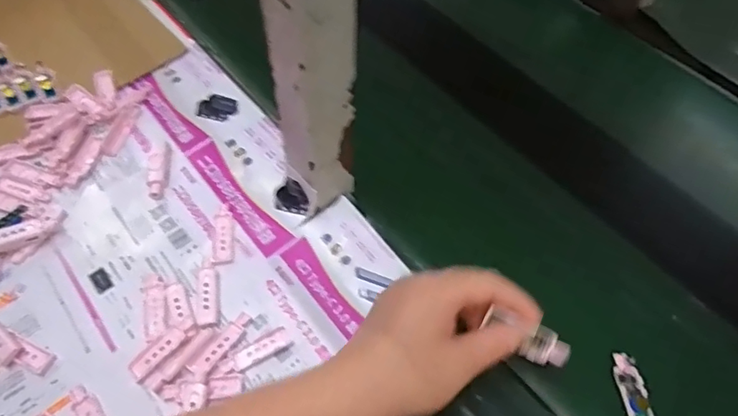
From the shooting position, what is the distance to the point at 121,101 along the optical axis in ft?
1.673

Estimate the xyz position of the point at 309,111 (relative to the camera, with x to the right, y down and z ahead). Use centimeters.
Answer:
(-3.9, -6.3, 34.8)

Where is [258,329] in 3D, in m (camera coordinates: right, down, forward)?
(-0.082, 0.090, 0.396)

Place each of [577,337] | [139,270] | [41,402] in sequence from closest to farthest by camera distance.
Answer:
[41,402] → [139,270] → [577,337]

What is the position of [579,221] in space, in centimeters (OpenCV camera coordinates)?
(20.0, 1.3, 50.6)

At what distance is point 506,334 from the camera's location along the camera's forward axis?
0.312m

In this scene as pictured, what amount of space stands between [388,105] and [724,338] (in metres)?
0.354

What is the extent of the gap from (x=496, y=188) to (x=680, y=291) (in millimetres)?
190

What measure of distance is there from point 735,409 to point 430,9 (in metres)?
0.425

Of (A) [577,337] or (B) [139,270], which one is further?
(A) [577,337]

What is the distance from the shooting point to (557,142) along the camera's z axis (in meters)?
0.562

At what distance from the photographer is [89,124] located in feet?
1.618

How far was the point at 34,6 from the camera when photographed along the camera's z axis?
59.9 cm

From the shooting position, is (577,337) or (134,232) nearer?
(134,232)

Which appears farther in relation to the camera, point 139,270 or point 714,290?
point 714,290

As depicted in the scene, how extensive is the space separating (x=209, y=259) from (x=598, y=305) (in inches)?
13.39

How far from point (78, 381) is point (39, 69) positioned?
12.79 inches

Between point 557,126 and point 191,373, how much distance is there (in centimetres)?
42.1

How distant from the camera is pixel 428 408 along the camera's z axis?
28.9cm

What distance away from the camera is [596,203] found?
0.560m

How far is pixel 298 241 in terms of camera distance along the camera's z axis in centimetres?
43.6

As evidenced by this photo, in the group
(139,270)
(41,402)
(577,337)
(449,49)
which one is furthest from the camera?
(449,49)

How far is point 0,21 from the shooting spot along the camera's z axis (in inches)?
22.80
